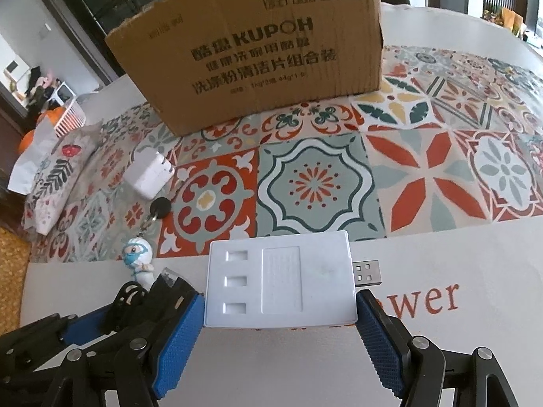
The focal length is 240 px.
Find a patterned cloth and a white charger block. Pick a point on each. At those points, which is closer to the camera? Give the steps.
Patterned cloth: pixel (459, 139), depth ≈ 16.7 cm
White charger block: pixel (295, 279), depth ≈ 11.5 cm
Comparison: 11.5 < 16.7
Closer: white charger block
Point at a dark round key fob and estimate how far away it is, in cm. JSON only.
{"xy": [161, 206], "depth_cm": 20.9}
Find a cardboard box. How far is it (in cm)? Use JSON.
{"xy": [273, 33], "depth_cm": 14.9}
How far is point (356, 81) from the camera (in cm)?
19.7
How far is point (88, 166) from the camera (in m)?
0.314
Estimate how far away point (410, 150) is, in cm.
17.5
